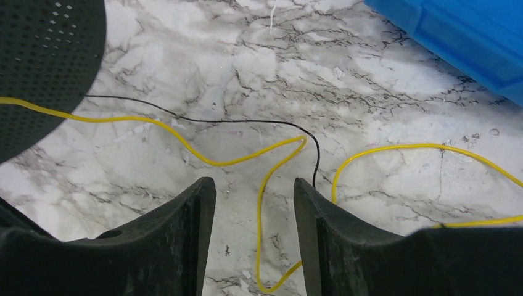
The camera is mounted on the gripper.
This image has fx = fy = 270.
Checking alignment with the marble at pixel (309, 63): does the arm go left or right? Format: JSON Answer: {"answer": "right"}
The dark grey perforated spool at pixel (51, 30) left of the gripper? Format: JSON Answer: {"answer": true}
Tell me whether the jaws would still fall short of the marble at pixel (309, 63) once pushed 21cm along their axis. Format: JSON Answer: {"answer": false}
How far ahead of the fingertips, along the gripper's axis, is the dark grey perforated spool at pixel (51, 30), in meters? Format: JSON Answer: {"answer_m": 0.040}
